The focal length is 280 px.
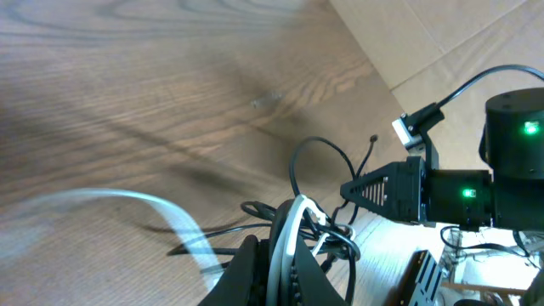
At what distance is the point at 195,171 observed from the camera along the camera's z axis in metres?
0.367

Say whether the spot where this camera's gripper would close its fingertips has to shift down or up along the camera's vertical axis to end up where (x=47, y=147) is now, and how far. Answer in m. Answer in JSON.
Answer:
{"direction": "up", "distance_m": 0.040}

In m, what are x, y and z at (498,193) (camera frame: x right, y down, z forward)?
(0.197, 0.035, 0.240)

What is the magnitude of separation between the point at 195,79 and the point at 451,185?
1.204 feet

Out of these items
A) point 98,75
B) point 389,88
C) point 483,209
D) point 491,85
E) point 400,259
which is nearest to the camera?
point 483,209

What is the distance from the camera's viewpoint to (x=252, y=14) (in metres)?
0.589

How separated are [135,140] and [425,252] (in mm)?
579

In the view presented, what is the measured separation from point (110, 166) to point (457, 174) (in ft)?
1.201

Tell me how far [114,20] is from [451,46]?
0.762 meters

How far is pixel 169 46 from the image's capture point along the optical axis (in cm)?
42.6

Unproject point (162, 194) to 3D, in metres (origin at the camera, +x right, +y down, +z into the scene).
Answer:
(-0.133, 0.049, 0.330)

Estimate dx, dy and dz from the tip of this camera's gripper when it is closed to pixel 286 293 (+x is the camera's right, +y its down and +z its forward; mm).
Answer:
(4, 4, -21)

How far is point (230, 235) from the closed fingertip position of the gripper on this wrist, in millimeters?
279

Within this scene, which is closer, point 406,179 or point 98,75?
point 406,179

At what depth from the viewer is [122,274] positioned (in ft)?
0.905

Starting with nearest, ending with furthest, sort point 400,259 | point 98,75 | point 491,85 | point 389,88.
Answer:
point 98,75 → point 400,259 → point 491,85 → point 389,88

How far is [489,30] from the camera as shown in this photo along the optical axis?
2.130ft

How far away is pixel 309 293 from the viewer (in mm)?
60

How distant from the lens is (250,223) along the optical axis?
383 millimetres

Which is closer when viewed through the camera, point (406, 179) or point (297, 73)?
point (406, 179)

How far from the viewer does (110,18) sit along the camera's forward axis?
0.385 meters

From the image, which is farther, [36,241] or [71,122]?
[71,122]

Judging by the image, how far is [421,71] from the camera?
2.535ft

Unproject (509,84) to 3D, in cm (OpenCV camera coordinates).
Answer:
(57.0, -16.7, 66.2)

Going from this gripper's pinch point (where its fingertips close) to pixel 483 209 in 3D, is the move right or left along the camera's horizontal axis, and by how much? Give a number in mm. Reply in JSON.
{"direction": "right", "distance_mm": 190}

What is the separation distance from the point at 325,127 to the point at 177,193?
1.124 ft

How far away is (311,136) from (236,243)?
0.259 m
